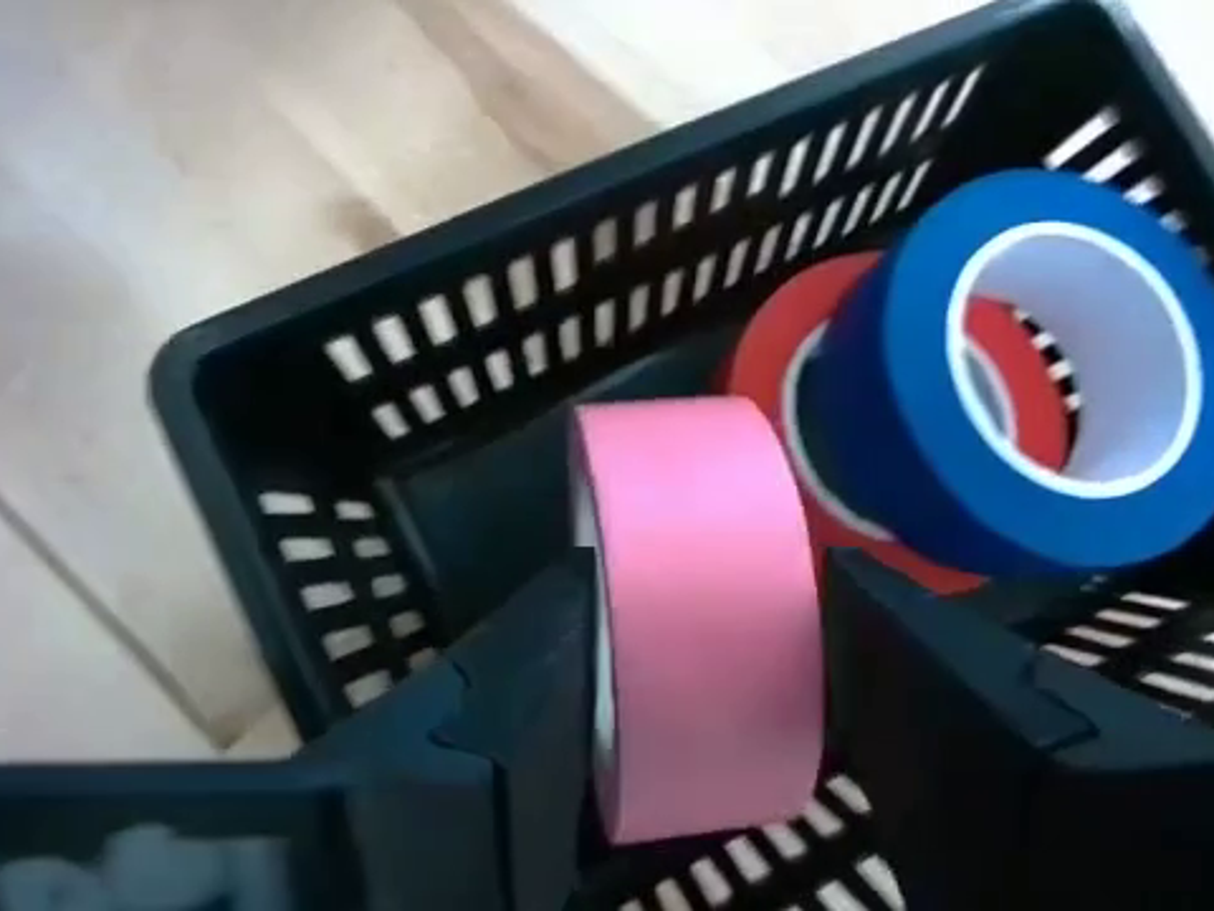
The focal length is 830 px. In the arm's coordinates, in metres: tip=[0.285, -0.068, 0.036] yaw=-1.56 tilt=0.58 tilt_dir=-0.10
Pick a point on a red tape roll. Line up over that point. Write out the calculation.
Red tape roll: pixel (787, 375)
Going straight down, the gripper lands at: (729, 594)
Error right in the picture ≈ 0.014 m
Error up in the picture ≈ 0.038 m
Picture right, in the arm's axes = (cos(yaw), sin(yaw)) = (cos(-1.56), sin(-1.56)) = (0.011, -1.000)
Picture up, in the arm's axes = (-sin(yaw), cos(yaw)) = (1.000, 0.011)
Move = error right × picture right + error up × picture up = 0.014 × (0.011, -1.000) + 0.038 × (1.000, 0.011) = (0.038, -0.014) m
Goal = tip + move = (0.285, -0.068) + (0.038, -0.014) = (0.323, -0.082) m
Length of the move = √(0.038² + (-0.014)²) = 0.040 m
Already lined up (within 0.02 m)? 0.040 ≥ 0.02, so no
